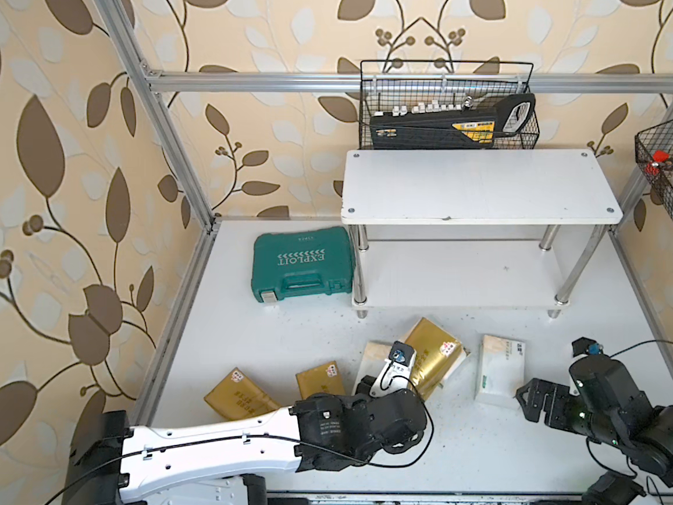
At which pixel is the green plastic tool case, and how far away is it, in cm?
(309, 263), 106.9 cm
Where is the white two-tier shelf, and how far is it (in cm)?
(563, 192), 79.3 cm
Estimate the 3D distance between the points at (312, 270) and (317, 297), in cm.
6.8
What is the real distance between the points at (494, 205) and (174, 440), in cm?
60.0
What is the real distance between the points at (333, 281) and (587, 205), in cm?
57.6
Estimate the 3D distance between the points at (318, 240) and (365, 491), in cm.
60.0
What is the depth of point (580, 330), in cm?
100.4
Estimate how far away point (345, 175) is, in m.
0.831
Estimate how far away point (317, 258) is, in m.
1.071
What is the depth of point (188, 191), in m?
1.175
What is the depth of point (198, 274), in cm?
114.1
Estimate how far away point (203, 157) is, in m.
1.112
